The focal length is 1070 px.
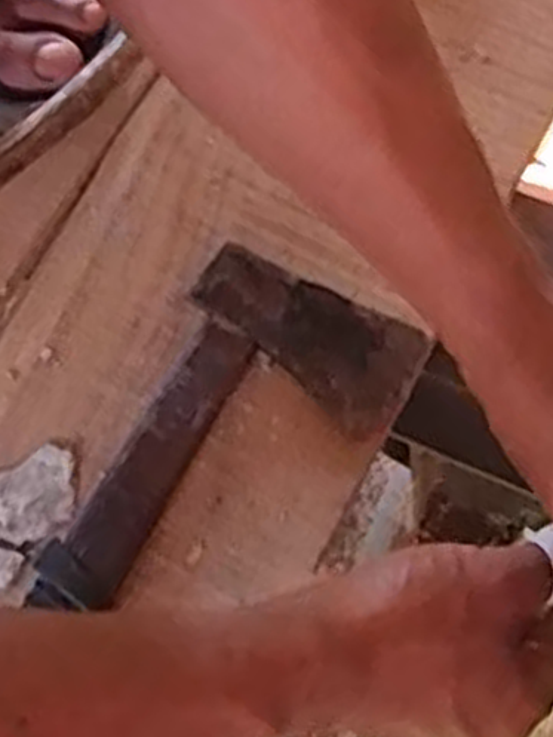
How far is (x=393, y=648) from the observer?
15.28 inches

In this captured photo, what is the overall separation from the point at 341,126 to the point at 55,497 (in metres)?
0.231

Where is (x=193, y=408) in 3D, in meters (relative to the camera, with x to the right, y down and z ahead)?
(-0.035, 0.015, 0.468)

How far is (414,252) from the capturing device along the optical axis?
0.358m

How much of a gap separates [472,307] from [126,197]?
0.705 feet

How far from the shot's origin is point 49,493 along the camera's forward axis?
0.482 m

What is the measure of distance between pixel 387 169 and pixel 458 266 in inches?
1.77

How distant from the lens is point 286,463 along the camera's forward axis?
47.7 cm

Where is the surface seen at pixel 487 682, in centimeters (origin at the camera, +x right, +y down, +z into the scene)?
(7.6, 11.1, 40.1)

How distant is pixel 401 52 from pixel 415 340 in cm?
18.4

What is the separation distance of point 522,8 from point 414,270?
0.753 feet

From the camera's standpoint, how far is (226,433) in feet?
1.583

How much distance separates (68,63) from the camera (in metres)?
0.506

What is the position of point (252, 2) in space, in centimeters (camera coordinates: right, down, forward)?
(-0.7, -10.6, 30.0)

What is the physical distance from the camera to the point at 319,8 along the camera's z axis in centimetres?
29.9

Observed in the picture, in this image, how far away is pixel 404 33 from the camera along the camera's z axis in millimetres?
319

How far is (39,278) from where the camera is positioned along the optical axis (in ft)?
1.678

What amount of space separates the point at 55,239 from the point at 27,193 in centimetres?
2.7
